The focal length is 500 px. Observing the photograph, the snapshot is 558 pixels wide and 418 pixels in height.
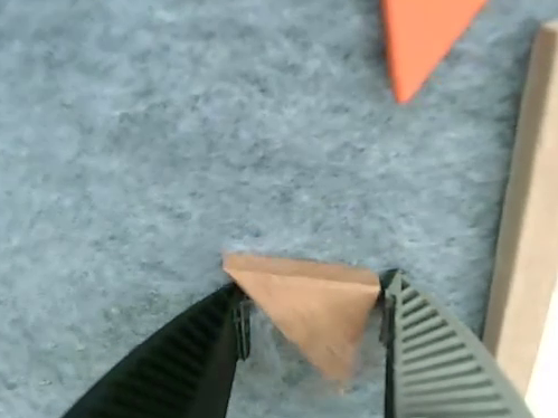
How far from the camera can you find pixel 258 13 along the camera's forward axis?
8.9 cm

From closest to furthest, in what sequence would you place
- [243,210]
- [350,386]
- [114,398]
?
[114,398] → [243,210] → [350,386]

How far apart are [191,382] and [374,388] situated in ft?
0.210

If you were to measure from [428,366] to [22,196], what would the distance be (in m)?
0.090

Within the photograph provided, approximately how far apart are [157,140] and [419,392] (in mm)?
68

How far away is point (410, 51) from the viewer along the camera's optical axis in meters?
0.083

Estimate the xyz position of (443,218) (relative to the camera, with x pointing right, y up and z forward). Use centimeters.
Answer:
(3.5, -0.2, 11.0)

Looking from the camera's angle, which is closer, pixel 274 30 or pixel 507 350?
pixel 274 30

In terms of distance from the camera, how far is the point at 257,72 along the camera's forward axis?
94 mm

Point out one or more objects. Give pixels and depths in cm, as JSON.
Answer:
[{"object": "small brown triangle", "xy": [304, 286], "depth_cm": 11.1}]

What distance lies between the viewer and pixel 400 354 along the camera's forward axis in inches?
3.67

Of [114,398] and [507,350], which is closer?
[114,398]

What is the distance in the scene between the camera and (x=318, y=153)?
10.2 centimetres

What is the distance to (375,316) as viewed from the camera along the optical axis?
0.124 metres

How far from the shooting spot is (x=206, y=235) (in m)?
0.113

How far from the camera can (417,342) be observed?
96mm

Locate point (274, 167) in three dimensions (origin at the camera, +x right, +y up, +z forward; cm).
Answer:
(-0.1, 0.9, 10.4)
